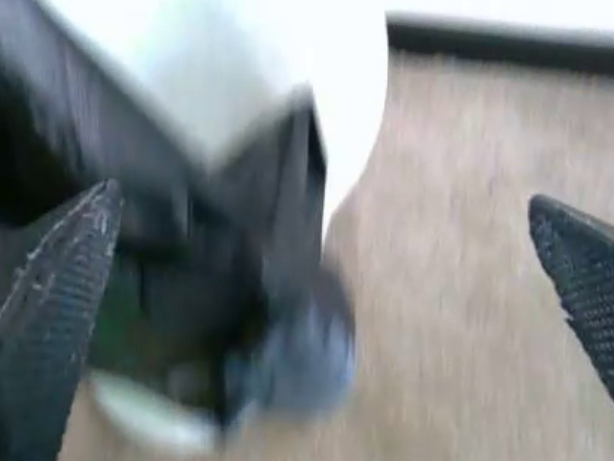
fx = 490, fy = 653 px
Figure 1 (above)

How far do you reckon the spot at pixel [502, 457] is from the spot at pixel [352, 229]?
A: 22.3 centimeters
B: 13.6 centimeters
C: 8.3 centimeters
A
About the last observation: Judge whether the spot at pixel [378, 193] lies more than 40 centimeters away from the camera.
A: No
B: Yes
B
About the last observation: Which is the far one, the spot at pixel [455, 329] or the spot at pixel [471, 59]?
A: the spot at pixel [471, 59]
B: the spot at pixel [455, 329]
A
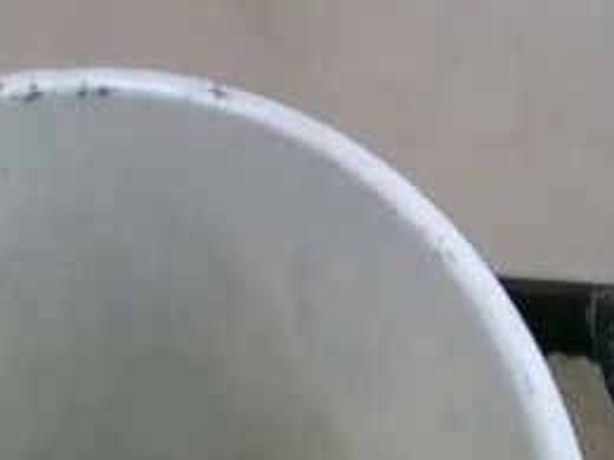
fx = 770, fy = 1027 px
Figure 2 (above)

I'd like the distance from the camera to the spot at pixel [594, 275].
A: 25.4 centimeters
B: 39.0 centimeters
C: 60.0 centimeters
C
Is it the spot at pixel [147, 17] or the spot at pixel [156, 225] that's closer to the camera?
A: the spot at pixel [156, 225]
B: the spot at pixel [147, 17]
A
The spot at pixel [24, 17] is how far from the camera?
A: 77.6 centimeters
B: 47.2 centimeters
B
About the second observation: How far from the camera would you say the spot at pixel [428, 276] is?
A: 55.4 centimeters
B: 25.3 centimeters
B
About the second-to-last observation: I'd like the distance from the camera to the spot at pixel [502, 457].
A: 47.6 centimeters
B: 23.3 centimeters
A
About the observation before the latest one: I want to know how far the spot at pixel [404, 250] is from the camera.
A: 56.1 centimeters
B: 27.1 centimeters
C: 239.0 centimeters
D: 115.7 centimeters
A
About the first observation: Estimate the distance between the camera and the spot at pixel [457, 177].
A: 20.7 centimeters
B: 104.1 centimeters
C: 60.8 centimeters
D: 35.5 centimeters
C
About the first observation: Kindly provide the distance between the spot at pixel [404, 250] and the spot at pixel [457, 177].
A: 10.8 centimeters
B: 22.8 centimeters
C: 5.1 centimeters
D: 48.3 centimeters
A
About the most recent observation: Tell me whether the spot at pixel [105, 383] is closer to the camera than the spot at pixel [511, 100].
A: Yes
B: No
A
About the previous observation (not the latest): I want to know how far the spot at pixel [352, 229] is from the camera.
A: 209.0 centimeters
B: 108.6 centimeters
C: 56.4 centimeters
C
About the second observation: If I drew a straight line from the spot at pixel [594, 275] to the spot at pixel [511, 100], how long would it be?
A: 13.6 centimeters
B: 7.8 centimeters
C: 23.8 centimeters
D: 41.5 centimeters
A
